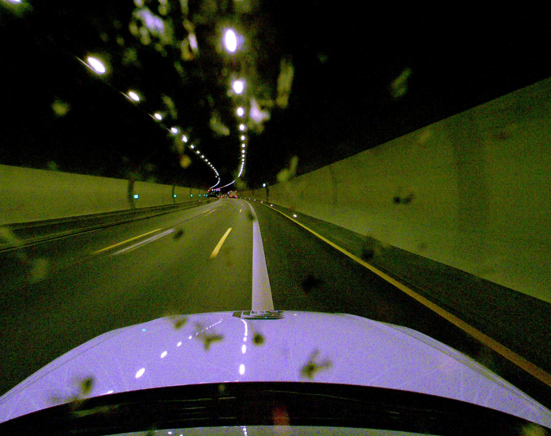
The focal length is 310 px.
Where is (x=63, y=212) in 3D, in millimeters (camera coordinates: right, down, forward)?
(-13976, -388, 19562)

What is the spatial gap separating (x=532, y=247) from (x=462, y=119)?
2518 mm

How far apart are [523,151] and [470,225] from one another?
1.74 meters

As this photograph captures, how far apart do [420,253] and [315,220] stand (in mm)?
9856

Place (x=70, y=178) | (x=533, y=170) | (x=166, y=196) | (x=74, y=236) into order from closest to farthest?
1. (x=533, y=170)
2. (x=74, y=236)
3. (x=70, y=178)
4. (x=166, y=196)

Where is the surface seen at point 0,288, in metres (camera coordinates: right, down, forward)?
(-4.71, 1.19, 5.10)

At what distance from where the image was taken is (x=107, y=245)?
374 inches

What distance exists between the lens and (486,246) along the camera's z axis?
19.2 feet

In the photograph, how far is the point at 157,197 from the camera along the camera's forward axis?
137ft

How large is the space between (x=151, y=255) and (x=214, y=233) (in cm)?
445

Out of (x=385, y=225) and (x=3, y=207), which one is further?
(x=3, y=207)

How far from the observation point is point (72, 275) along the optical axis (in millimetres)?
5941

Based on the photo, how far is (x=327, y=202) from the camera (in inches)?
698

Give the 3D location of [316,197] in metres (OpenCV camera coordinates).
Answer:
(2.64, -1.36, 20.66)

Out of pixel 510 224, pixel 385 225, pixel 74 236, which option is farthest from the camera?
pixel 74 236

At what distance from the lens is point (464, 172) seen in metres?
6.36

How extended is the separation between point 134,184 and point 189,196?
1446 inches

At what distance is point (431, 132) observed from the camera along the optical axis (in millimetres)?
7047

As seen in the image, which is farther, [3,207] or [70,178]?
[70,178]

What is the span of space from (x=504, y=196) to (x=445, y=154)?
5.66ft

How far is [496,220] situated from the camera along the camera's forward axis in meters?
5.67

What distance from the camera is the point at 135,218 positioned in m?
18.5

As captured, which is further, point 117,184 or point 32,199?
point 117,184
